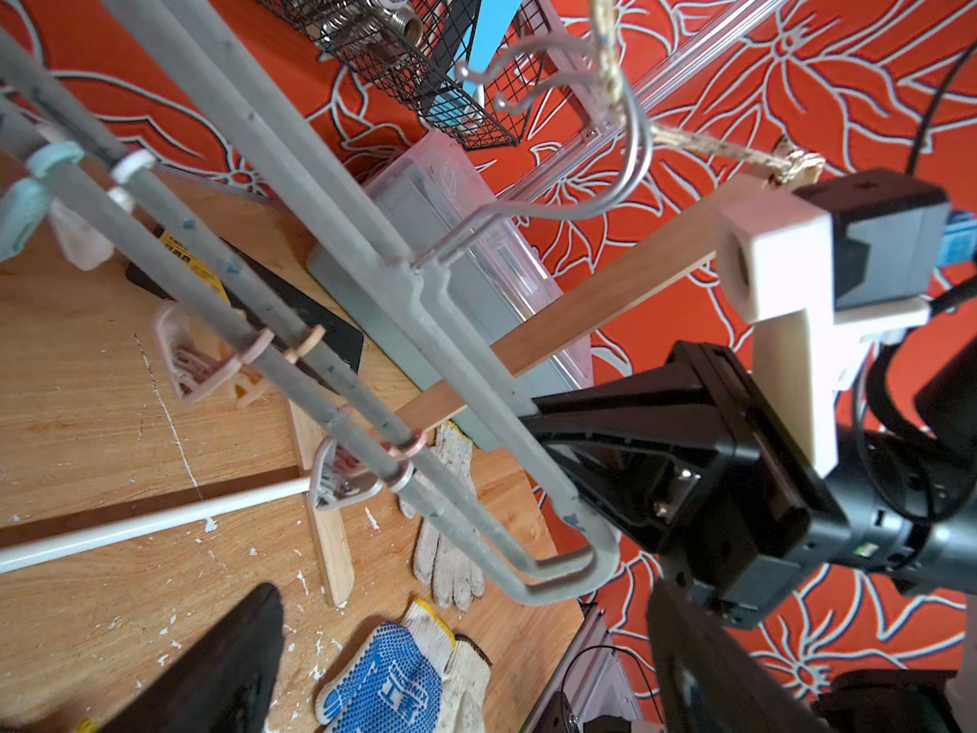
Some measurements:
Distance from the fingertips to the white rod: 33.0 cm.
